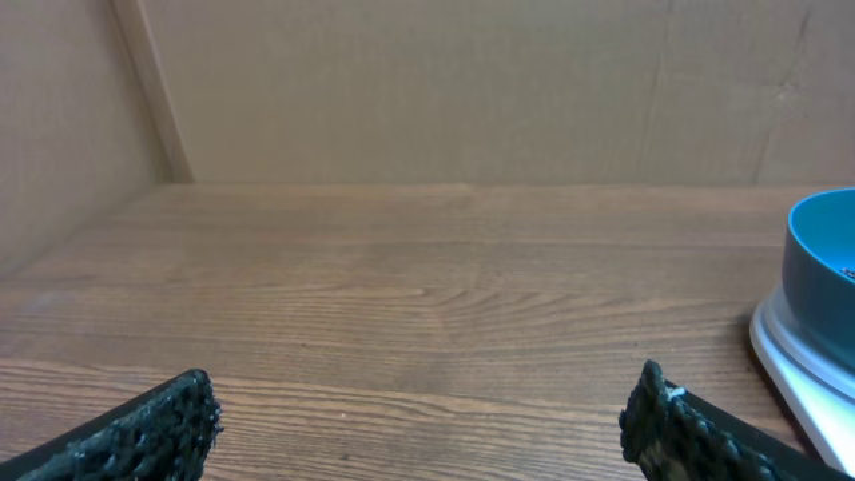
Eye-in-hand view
Question: Is the gripper going to be short of the blue scoop even after moving 0.09 m in the direction it points?
A) Yes
B) No
Answer: A)

Question: Is the gripper going to be short of the scale at [803, 322] even after moving 0.21 m in the direction it points?
A) Yes
B) No
Answer: B)

Question: Tell me whether the blue scoop sits left of the fingers.
A) No
B) Yes
Answer: A)

Question: left/right distance from the fingertips to the scale at [803, 322]
A) left 0.229 m
B) right 0.229 m
Answer: B)

